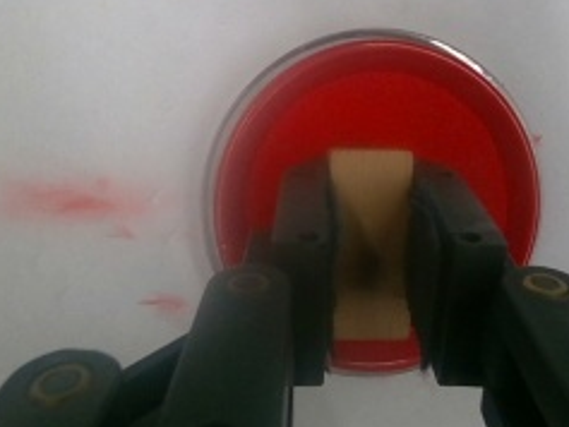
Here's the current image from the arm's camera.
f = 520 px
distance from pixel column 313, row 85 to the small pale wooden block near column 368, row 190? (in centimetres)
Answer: 3.0 cm
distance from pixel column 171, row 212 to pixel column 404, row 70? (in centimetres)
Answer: 6.4 cm
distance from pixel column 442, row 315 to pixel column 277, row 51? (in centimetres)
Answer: 7.6 cm
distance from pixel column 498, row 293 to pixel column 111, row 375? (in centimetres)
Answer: 5.2 cm
